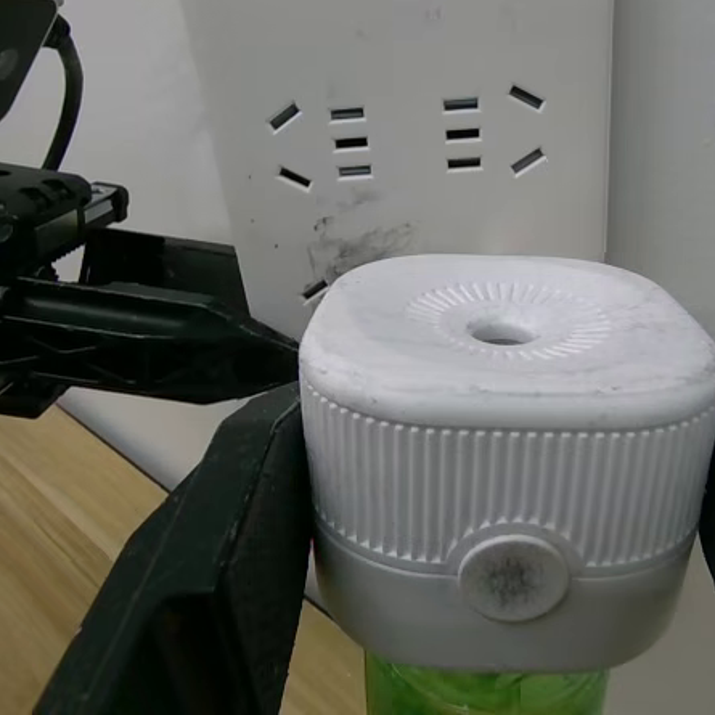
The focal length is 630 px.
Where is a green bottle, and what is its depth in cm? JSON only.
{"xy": [399, 690], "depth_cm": 8.6}
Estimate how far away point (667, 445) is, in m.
0.070
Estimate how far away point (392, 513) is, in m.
0.072
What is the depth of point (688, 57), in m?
0.143
